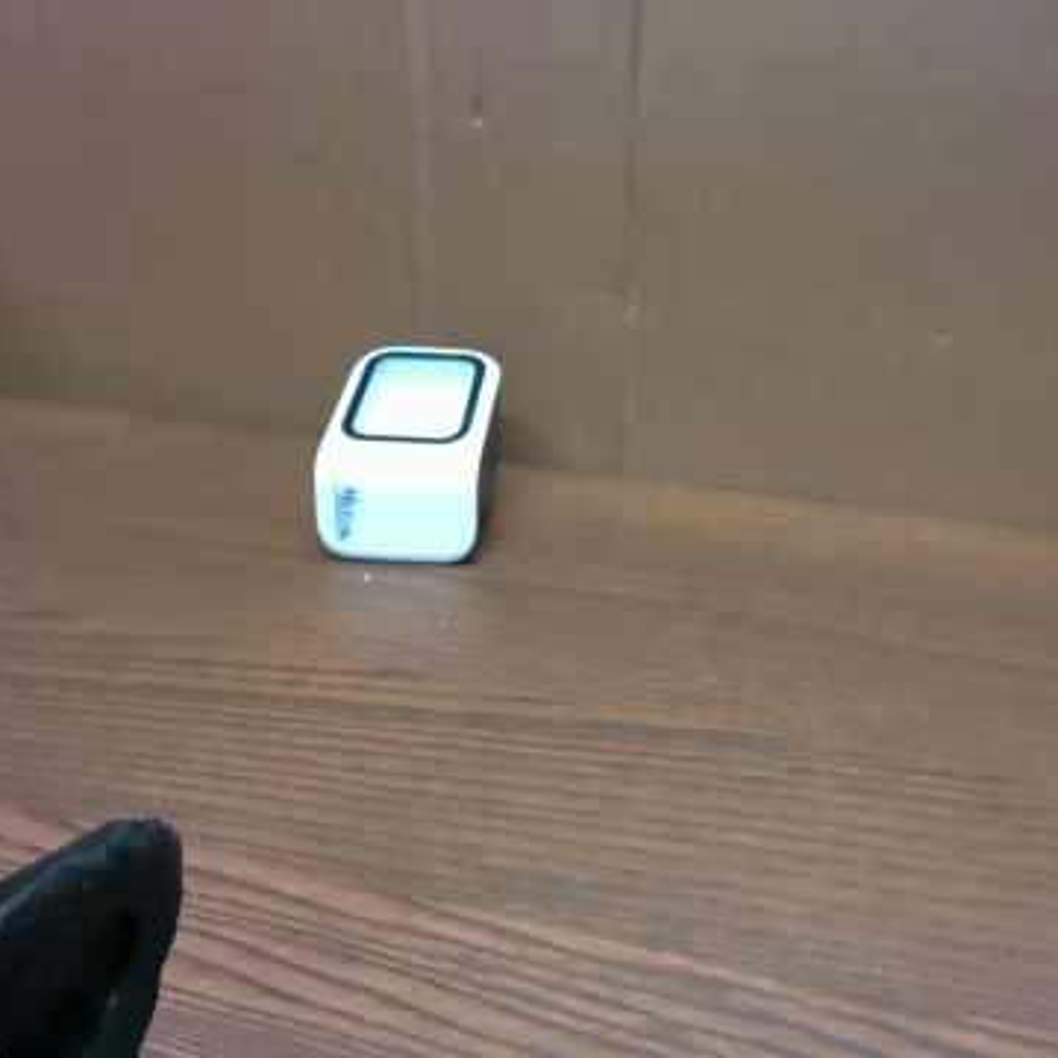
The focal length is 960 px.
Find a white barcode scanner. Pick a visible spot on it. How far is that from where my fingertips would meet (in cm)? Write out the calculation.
Where the fingertips would meet: pixel (635, 874), depth ~ 9.5 cm
White barcode scanner: pixel (407, 445), depth ~ 52.6 cm
Forward = object depth - fingertip depth = 52.6 - 9.5 = 43.1 cm
Right of the fingertips ~ -12.7 cm
Down from the fingertips ~ -7.9 cm
Distance = sqrt(forward**2 + right**2 + down**2) = sqrt(43.1**2 + (-12.7)**2 + (-7.9)**2) = 45.6 cm
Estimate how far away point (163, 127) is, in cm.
64.7
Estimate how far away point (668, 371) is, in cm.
62.7
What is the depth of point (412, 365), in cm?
57.7
